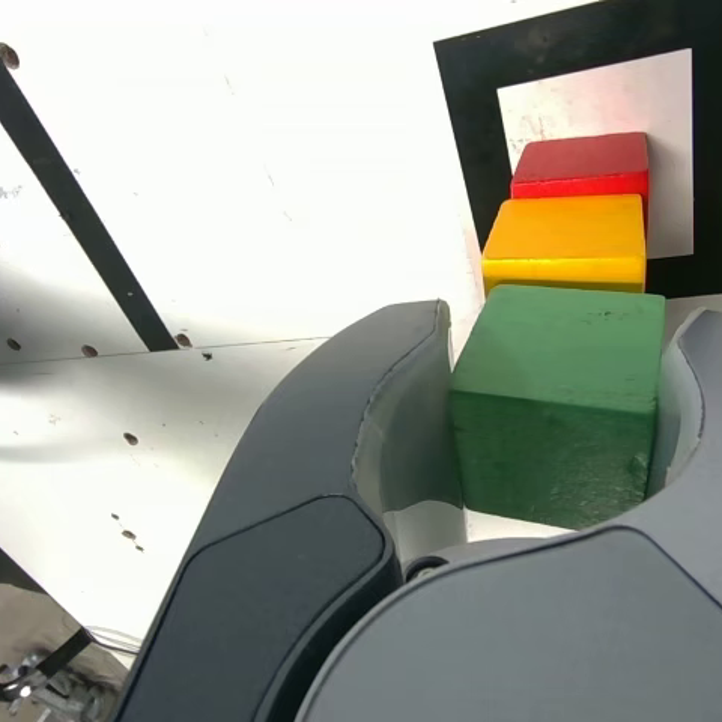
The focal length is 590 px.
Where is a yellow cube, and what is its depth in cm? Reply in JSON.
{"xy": [582, 241], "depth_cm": 14.8}
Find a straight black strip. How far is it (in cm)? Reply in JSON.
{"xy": [81, 224], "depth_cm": 26.9}
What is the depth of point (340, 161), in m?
0.225
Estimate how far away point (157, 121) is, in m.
0.230
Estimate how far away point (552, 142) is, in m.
0.200
